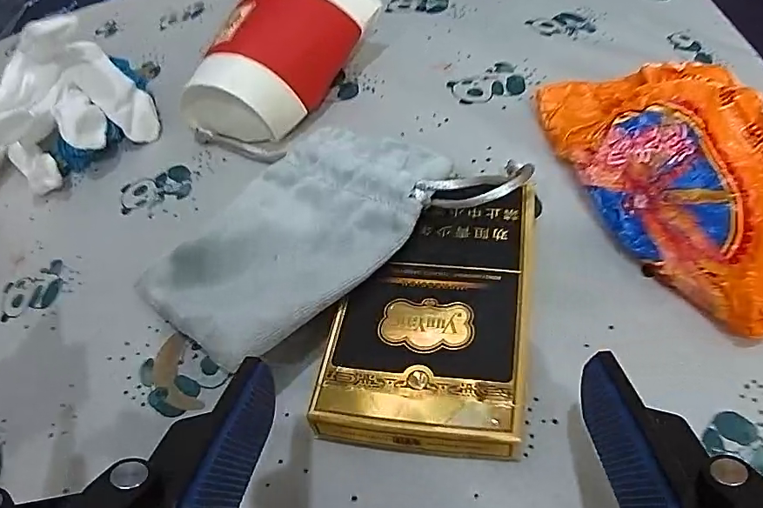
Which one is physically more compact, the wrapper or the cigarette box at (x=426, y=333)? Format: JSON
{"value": "cigarette box"}
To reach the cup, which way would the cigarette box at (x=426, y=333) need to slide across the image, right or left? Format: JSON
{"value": "left"}
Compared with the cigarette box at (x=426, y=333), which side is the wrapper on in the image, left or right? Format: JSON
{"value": "right"}
